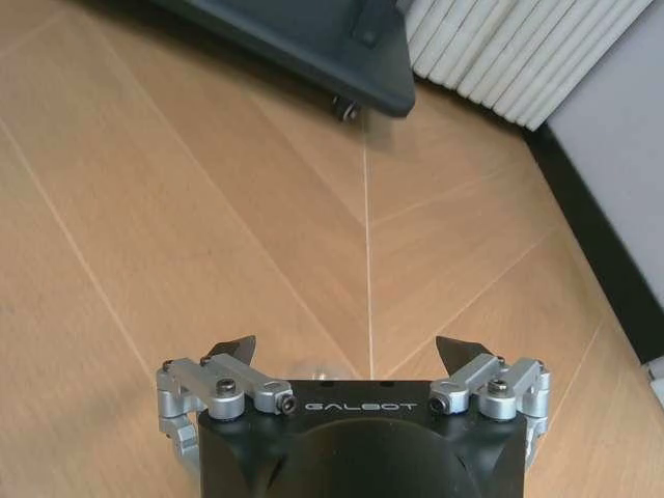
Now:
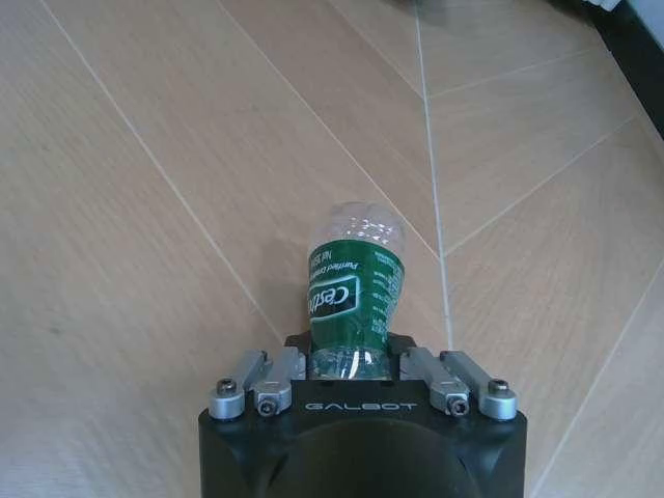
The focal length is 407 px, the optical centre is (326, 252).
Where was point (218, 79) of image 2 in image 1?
[178, 225]
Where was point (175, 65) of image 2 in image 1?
[140, 215]
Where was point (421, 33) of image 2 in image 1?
[367, 161]
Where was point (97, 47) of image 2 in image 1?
[69, 203]
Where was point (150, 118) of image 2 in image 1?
[113, 271]
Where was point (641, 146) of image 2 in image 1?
[561, 257]
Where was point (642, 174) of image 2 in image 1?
[561, 285]
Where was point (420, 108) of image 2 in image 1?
[362, 236]
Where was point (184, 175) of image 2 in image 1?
[139, 327]
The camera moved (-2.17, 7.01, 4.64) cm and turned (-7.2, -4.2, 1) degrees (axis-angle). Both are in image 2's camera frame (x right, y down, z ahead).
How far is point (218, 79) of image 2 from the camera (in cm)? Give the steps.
In image 1: (178, 225)
Lens distortion: small
With the camera's turn undone = (178, 225) rotated by (7.2, 4.2, -1) degrees = (208, 177)
Shift in y = 177 − 79 = 98 px
Pixels from centre = 177 − 252 = -75 px
Depth = (focal length × move down − pixels from centre × move ahead) ÷ shift = (407 × 7.01 − (-75) × 4.64) ÷ 98 = (2853.07 − (-348)) ÷ 98 = 3201.07 ÷ 98 = 32.7 cm
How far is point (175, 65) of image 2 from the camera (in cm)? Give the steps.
In image 1: (140, 215)
Lens distortion: small
With the camera's turn undone = (140, 215) rotated by (7.2, 4.2, -1) degrees = (171, 167)
Shift in y = 167 − 65 = 102 px
Pixels from centre = 167 − 252 = -85 px
Depth = (focal length × move down − pixels from centre × move ahead) ÷ shift = (407 × 7.01 − (-85) × 4.64) ÷ 102 = (2853.07 − (-394.4)) ÷ 102 = 3247.47 ÷ 102 = 31.8 cm
